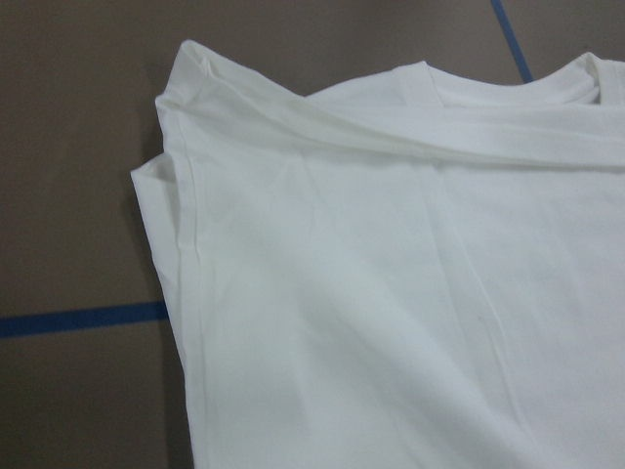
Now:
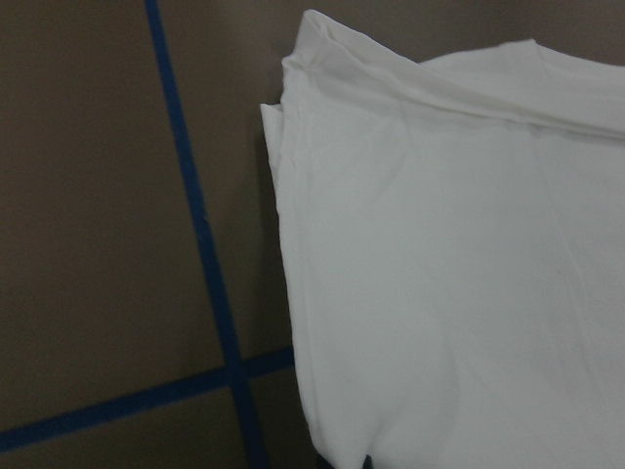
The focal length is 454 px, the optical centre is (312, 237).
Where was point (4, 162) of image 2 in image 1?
out of view
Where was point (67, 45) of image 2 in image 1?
out of view
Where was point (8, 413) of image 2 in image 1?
out of view
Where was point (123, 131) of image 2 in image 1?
out of view
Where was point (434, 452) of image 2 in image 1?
out of view
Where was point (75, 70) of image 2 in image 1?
out of view
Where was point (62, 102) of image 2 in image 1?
out of view
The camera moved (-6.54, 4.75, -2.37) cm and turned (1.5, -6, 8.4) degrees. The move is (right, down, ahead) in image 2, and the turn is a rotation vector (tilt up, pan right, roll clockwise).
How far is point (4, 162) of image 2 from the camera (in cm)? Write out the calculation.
Match in image 1: out of view, so can't triangulate
Depth by eye ~ 26.7 cm
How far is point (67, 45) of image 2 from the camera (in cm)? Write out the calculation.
Match in image 1: out of view, so can't triangulate
Depth by eye ~ 30.4 cm
